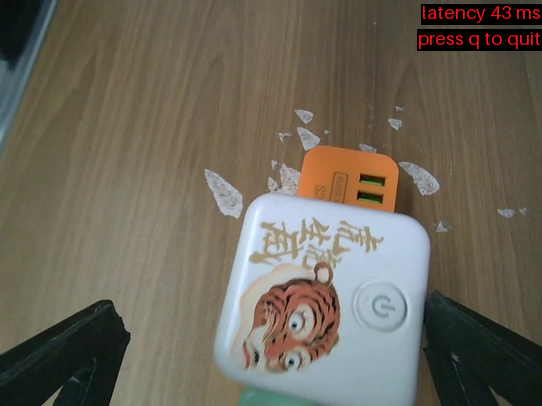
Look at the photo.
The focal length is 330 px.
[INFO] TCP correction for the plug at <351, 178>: Right 3.9 cm, up 1.0 cm
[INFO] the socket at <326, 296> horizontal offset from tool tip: Right 1.5 cm
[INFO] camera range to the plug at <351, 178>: 16.7 cm
